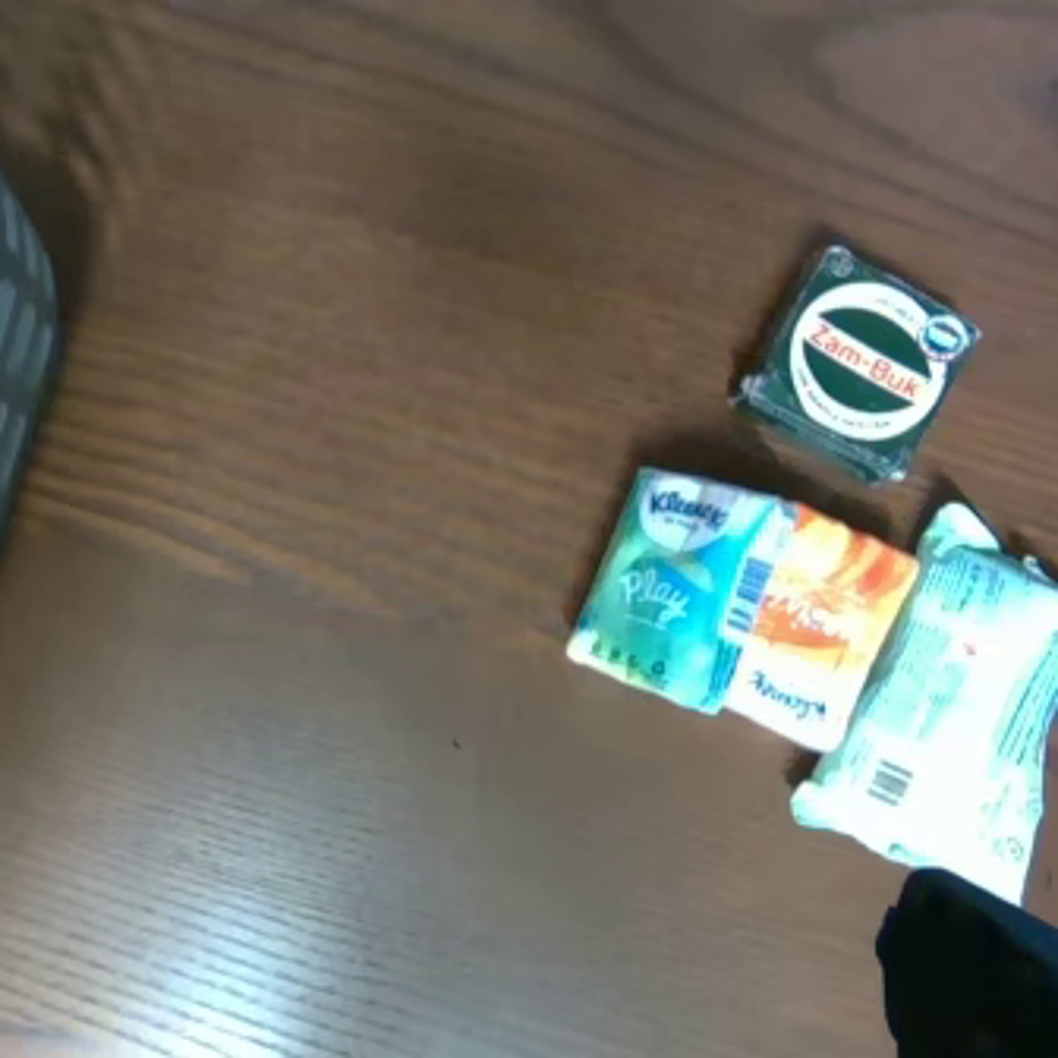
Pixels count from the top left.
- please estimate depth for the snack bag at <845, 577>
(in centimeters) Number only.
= 35.1
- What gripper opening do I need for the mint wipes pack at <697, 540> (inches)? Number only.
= 2.1
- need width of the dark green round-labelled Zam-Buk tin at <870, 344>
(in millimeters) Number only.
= 64
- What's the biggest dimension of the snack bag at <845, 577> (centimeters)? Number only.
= 7.3
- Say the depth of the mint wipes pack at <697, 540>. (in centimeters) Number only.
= 34.2
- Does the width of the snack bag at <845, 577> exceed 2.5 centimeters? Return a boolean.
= True
